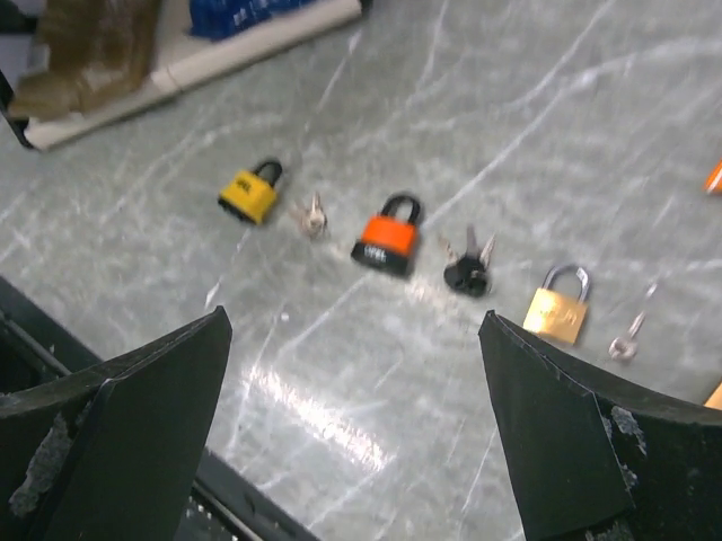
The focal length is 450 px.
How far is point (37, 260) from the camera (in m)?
0.53
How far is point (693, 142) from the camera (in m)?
0.33
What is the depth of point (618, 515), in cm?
7.0
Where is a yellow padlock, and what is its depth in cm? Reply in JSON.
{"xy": [249, 196], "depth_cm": 41.6}
